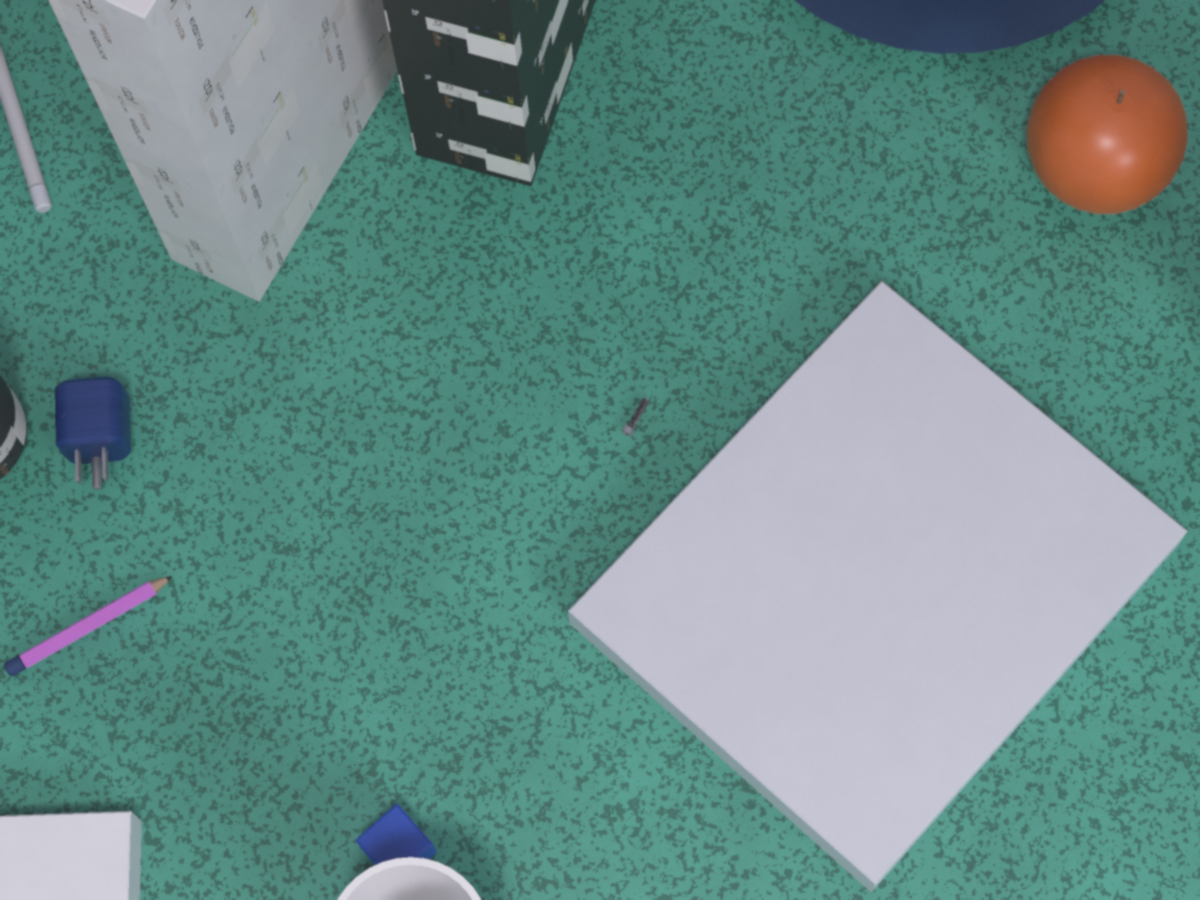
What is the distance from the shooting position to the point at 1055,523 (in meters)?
1.172

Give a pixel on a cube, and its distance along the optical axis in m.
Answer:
[395, 838], 1.133 m

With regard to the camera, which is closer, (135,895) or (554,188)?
(135,895)

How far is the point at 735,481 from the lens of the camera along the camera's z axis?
1182mm

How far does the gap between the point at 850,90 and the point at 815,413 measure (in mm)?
183

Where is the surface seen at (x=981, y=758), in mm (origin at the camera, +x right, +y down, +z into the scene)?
(171, 138, 1138)

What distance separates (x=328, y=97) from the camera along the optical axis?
1202 mm

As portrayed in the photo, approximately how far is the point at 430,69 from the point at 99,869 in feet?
1.283

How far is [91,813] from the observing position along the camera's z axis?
113.9 centimetres

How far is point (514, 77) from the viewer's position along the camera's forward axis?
1.147 m

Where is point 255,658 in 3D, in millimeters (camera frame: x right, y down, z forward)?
(-161, 97, 1186)

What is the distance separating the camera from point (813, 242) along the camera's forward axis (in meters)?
1.246

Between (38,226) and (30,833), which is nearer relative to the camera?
(30,833)

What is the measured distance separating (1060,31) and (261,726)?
526 millimetres

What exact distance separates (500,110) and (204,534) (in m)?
0.245

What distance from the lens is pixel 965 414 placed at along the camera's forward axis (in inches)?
46.85

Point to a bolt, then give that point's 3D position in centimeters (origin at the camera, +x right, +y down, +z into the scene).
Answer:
(635, 418), at (1.7, -1.5, 121.4)

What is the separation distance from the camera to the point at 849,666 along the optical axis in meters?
1.153
